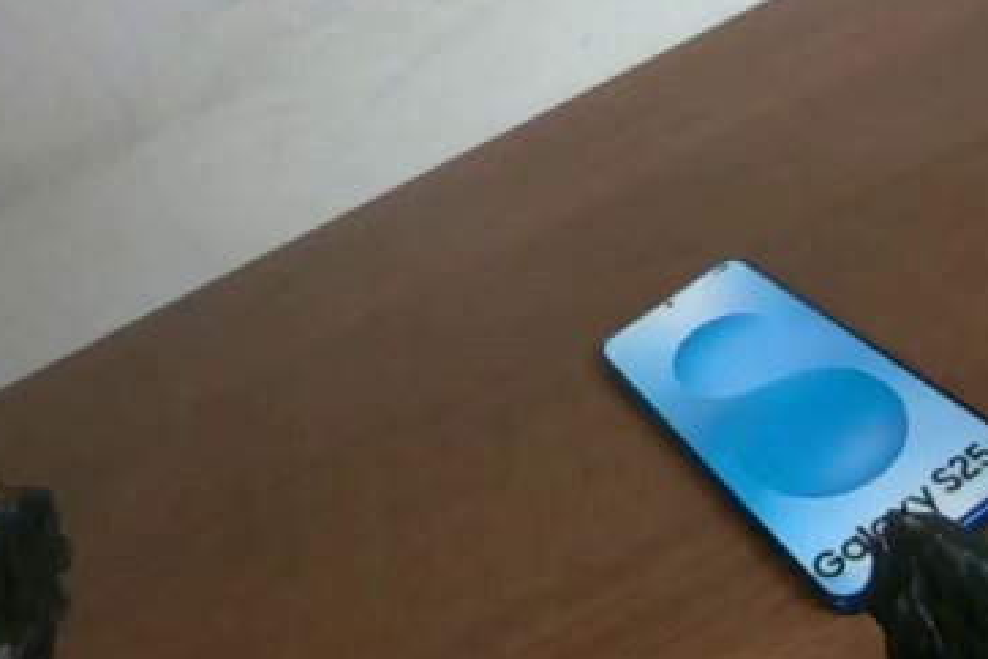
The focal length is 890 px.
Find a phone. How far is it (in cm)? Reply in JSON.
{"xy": [831, 439], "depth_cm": 28.9}
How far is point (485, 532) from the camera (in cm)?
33.4
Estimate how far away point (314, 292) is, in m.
0.561
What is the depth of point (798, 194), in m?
0.419
